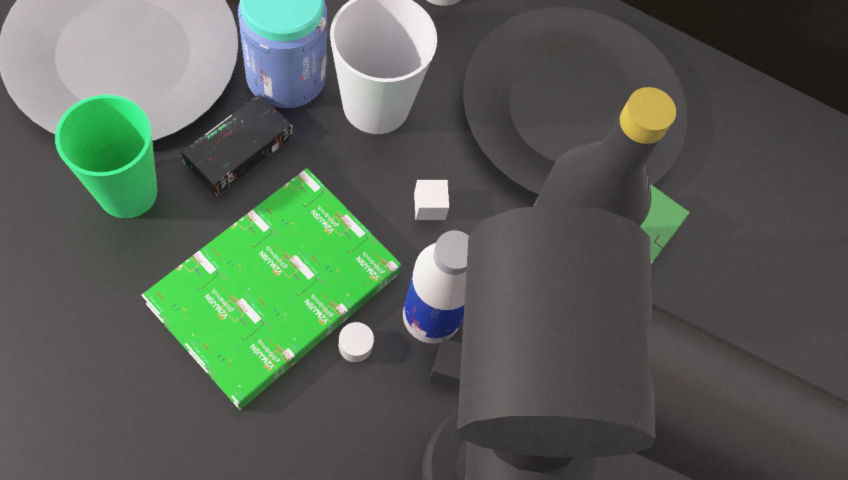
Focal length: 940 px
- Please tell me the depth of the block at (448,364) as seen from the camera.
A: 49.6 in
B: 30.6 in
- B
- Please tell me the depth of the cup at (383,54) as seen from the camera.
A: 74.6 in
B: 50.8 in
C: 34.6 in
D: 23.6 in
- C
- Please tell me the depth of the book at (272,287) as seen from the camera.
A: 7.5 in
B: 31.3 in
C: 15.3 in
D: 63.7 in
- B
- Please tell me the depth of the plate at (118,56) as seen from the camera.
A: 8.8 in
B: 17.5 in
C: 34.9 in
D: 69.5 in
- C
- Please tell me the depth of the point at (113,293) as seen from the camera.
A: 21.4 in
B: 46.5 in
C: 31.5 in
D: 14.5 in
- C
- Please tell me the depth of the point at (805,243) as seen from the camera.
A: 4.5 in
B: 8.9 in
C: 35.0 in
D: 17.7 in
- C
- Which one is closer up, the point at (268,97) or the point at (458,253)?
A: the point at (458,253)
B: the point at (268,97)
- A
- What depth does the camera see the point at (654,161) at?
A: 50.4 in
B: 17.0 in
C: 35.1 in
D: 24.4 in
- C
